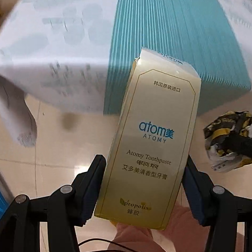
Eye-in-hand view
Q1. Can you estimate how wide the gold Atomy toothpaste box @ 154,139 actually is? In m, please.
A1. 0.049 m

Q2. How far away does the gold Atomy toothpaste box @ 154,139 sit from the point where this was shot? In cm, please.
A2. 10.1 cm

